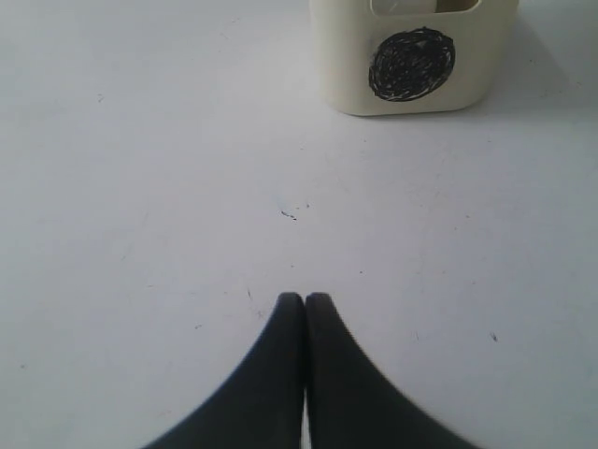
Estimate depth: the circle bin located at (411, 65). 35.5 cm.
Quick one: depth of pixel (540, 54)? 46.9 cm.
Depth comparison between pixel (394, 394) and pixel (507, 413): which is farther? Pixel (507, 413).
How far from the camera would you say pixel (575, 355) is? 23.5 cm.
